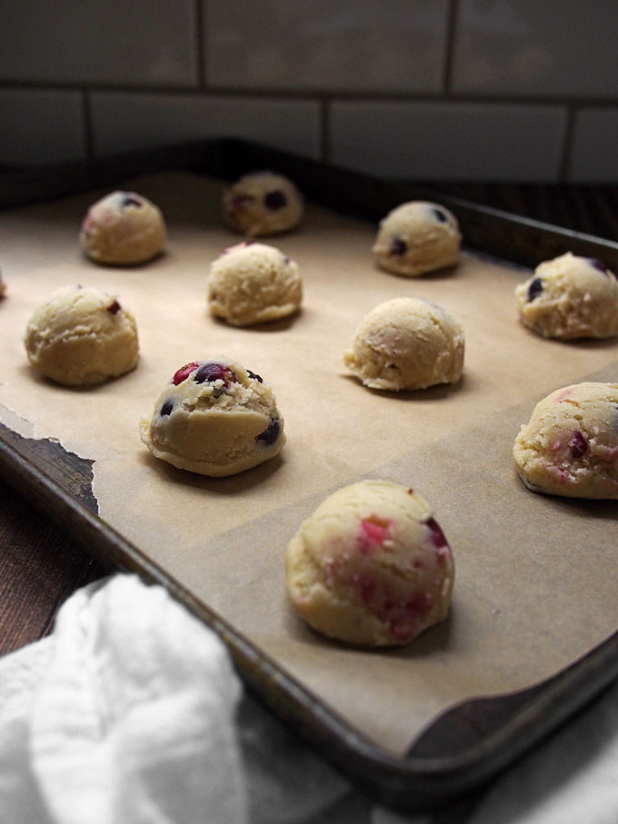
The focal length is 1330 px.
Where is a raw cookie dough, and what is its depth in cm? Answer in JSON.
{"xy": [371, 566], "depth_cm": 39.8}
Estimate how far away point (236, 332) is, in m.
0.559
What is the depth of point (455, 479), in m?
0.461
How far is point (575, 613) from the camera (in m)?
0.407
